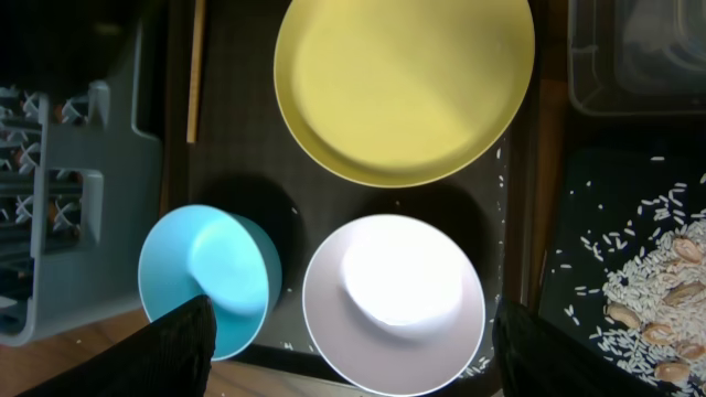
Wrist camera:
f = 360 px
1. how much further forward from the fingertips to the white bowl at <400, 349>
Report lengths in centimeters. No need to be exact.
12
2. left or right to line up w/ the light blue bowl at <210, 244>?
left
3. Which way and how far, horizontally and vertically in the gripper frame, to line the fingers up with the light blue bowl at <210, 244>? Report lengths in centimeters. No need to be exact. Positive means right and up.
-13, -10
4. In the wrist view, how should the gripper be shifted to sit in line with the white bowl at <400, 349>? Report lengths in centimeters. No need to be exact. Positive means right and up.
4, -14
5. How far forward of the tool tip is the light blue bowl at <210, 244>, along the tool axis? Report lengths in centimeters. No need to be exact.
20
